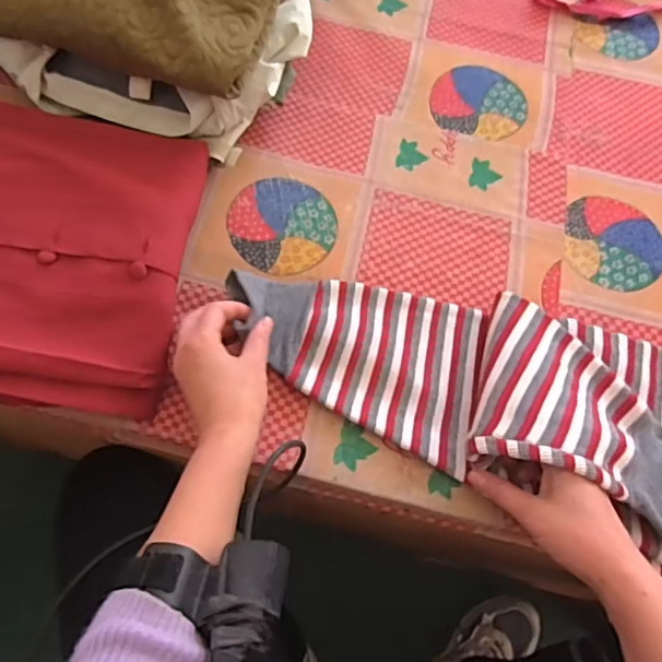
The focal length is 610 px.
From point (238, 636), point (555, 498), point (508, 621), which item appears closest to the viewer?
point (238, 636)

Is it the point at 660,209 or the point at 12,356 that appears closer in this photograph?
the point at 12,356

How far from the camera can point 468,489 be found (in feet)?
1.75

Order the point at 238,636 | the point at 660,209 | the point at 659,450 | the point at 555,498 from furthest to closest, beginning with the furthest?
the point at 660,209 → the point at 659,450 → the point at 555,498 → the point at 238,636

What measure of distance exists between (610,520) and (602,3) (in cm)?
66.5

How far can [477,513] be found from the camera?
1.745 feet

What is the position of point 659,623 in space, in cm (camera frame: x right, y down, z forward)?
(19.9, 17.6, 40.6)

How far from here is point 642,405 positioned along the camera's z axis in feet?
1.80

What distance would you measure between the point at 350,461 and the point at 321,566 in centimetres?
59.5

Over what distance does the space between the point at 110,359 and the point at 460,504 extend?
1.041ft

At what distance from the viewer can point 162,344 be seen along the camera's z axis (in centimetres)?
52.0

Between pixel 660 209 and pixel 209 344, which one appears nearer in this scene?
pixel 209 344

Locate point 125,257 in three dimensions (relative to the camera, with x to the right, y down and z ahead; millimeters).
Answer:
(-180, -65, 514)

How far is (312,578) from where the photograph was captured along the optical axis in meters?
1.06

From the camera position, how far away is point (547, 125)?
713 millimetres

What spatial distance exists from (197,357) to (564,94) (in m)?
0.56

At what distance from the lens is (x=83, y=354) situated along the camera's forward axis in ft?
1.63

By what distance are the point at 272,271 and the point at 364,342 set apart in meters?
0.12

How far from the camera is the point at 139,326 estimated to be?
508 millimetres

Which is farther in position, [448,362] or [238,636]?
[448,362]

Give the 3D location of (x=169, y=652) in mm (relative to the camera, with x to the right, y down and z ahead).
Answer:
(-86, 169, 332)

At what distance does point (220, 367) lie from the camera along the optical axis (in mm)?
467

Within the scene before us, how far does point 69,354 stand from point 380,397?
0.889 feet
